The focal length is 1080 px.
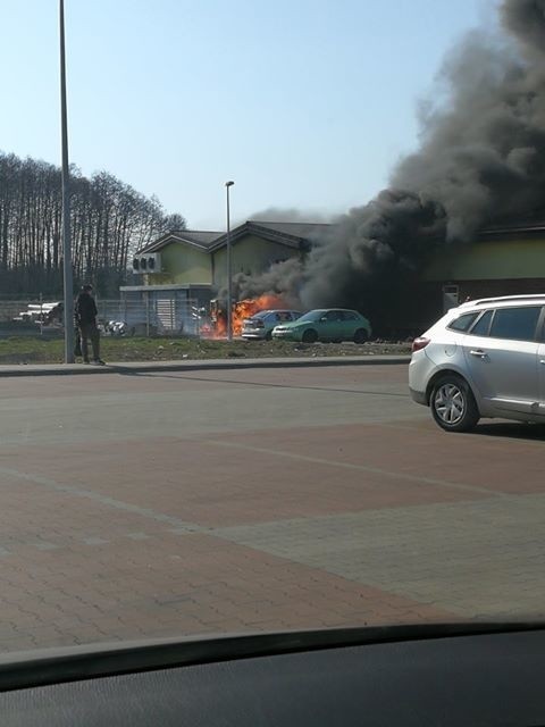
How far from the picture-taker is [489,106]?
176 feet

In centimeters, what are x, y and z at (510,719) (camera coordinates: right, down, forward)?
(47, 70, 213)

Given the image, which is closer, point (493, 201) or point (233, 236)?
point (493, 201)

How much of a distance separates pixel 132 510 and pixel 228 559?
1.73 metres

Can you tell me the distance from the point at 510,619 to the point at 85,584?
347cm

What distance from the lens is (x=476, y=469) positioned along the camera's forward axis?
10.2 metres

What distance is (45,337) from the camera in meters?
48.2

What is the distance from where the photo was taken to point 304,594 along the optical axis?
231 inches

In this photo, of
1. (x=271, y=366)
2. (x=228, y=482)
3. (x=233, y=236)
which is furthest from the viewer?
(x=233, y=236)

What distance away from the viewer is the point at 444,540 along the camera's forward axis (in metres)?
7.27

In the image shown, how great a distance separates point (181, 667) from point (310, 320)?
42.2 meters

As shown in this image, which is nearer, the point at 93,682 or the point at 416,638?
the point at 93,682

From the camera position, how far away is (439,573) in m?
6.38

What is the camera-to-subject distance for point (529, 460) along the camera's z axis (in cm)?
1080

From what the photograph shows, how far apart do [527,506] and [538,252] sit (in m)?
41.8

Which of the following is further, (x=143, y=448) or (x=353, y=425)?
(x=353, y=425)

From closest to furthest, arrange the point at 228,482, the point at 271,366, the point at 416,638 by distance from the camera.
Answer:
the point at 416,638 < the point at 228,482 < the point at 271,366

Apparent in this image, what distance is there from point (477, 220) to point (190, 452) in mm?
41476

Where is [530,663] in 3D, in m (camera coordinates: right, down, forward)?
(0.61, 0.70, 2.54)

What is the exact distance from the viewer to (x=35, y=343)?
3988 cm

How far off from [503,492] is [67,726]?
7.35 meters

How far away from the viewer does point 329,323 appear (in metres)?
44.7

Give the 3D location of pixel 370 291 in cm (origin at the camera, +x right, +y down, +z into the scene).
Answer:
(478, -351, 5272)
